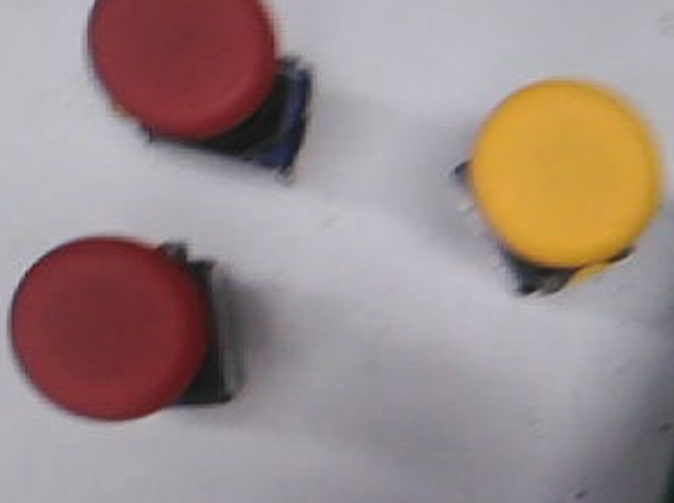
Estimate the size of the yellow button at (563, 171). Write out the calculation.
Physical span ≈ 3.8 cm
Edges: (498, 106), (633, 241)
Apparent span = √((633 - 498)² + (241 - 106)²) = 191 px
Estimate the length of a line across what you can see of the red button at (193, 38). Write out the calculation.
Physical span ≈ 3.5 cm
Edges: (109, 89), (259, 0)
Apparent span = √((259 - 109)² + (89 - 0)²) = 174 px
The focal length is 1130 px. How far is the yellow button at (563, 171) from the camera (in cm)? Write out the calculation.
Depth = focal length · physical span / apparent span = 1130 · 3.8 / 191 = 22.5 cm
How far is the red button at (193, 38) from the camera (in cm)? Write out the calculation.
Depth = focal length · physical span / apparent span = 1130 · 3.5 / 174 = 22.7 cm
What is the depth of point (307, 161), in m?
0.300
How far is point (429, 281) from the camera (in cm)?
29.9
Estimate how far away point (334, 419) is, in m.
0.298
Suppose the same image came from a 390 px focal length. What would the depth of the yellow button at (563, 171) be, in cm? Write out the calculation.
Depth = focal length · physical span / apparent span = 390 · 3.8 / 191 = 7.8 cm
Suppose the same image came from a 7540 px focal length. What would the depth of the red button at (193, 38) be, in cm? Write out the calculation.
Depth = focal length · physical span / apparent span = 7540 · 3.5 / 174 = 151.7 cm
